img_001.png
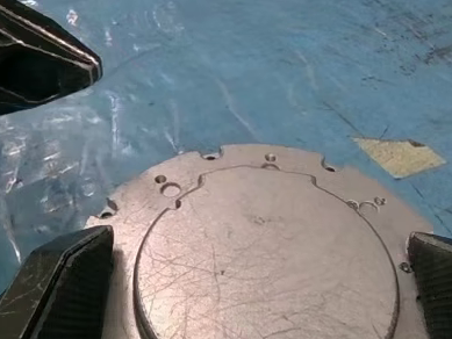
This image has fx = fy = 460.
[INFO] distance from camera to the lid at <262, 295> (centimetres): 8.8
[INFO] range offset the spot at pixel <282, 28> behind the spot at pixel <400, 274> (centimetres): 17.5
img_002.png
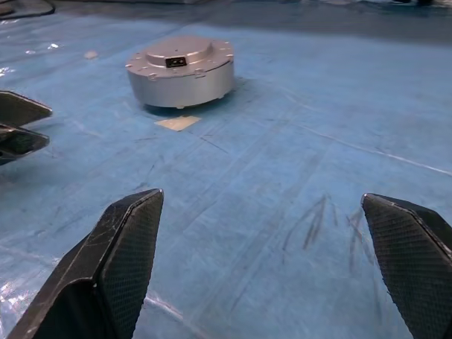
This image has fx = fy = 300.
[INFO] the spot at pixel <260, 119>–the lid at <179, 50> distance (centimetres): 8.7
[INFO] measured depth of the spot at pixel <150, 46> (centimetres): 24.9
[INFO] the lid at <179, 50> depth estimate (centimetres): 23.8
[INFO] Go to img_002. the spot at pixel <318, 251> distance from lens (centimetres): 12.9
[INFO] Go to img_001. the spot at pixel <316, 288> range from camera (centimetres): 9.0
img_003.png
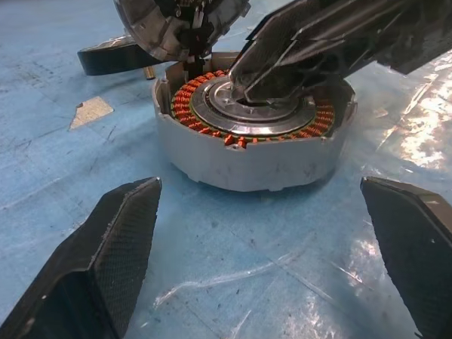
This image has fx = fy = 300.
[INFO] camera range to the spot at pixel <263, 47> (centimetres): 13.0
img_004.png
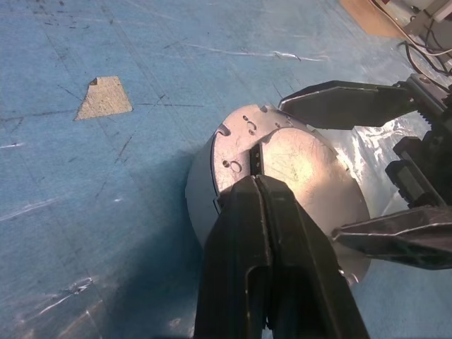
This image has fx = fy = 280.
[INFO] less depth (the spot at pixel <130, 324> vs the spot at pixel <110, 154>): spot at pixel <130, 324>
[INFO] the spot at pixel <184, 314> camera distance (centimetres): 10.8
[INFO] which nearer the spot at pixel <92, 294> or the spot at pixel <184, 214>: spot at pixel <92, 294>
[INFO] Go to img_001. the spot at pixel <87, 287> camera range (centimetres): 8.0
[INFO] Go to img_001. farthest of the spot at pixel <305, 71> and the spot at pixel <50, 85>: spot at pixel <305, 71>
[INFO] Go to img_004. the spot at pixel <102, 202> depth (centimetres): 11.3
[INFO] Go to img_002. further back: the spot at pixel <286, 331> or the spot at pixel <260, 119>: spot at pixel <260, 119>
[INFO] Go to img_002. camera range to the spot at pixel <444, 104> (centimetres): 22.3
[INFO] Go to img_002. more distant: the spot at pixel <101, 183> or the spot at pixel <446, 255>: spot at pixel <101, 183>
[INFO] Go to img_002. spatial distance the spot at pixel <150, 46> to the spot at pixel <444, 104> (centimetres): 24.1
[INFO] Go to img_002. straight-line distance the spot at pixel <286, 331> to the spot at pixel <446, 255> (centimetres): 6.2
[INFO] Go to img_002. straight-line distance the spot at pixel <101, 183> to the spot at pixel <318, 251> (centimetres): 13.1
